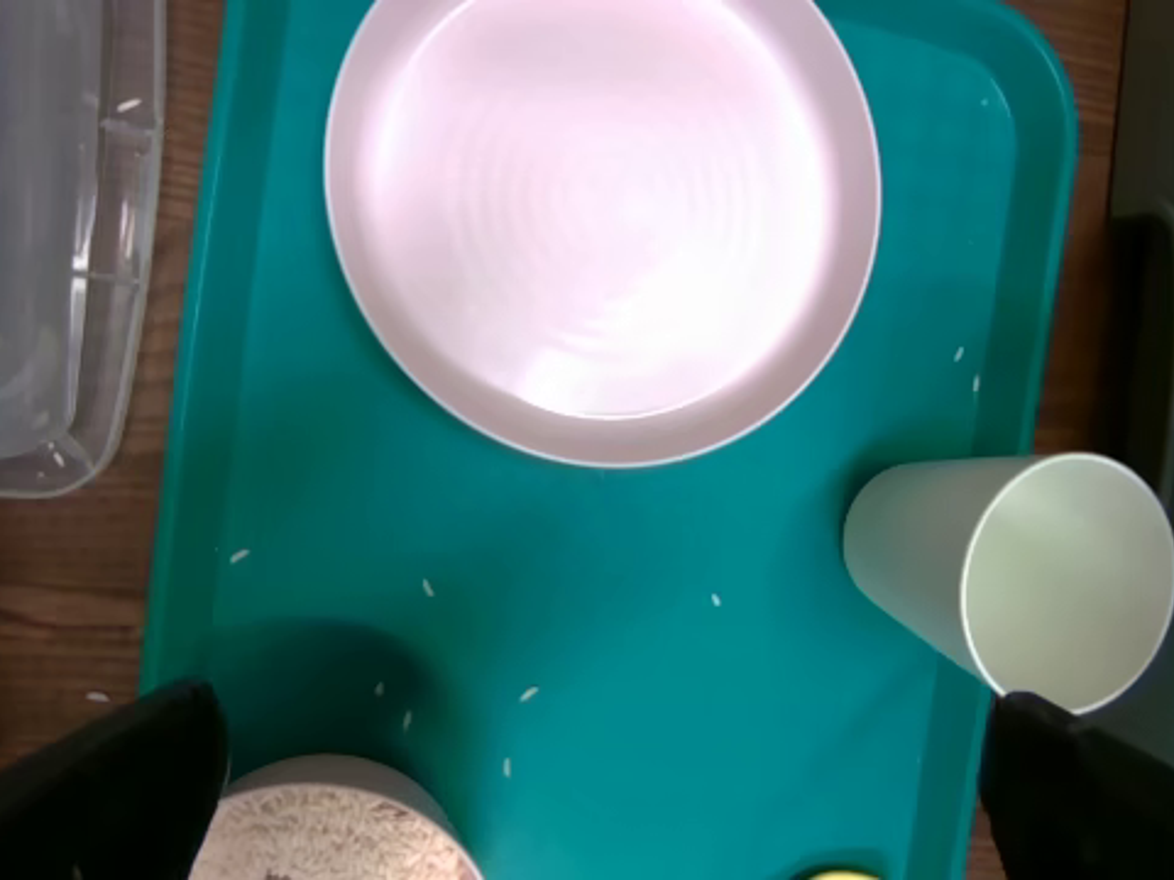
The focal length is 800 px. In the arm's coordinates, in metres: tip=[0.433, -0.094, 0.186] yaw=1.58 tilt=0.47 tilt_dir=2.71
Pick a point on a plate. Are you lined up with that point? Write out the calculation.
Plate: pixel (607, 172)
Where the gripper would land: (487, 521)
Error right in the picture ≈ 0.039 m
Error up in the picture ≈ 0.122 m
Picture right, in the arm's axes = (cos(yaw), sin(yaw)) = (cos(1.58), sin(1.58)) = (-0.009, 1.000)
Picture up, in the arm's axes = (-sin(yaw), cos(yaw)) = (-1.000, -0.009)
Move = error right × picture right + error up × picture up = 0.039 × (-0.009, 1.000) + 0.122 × (-1.000, -0.009) = (-0.122, 0.038) m
Goal = tip + move = (0.433, -0.094) + (-0.122, 0.038) = (0.311, -0.056) m
Distance to move = √((-0.122)² + 0.038²) = 0.128 m
Lined up (within 0.02 m)? 0.128 ≥ 0.02, so no
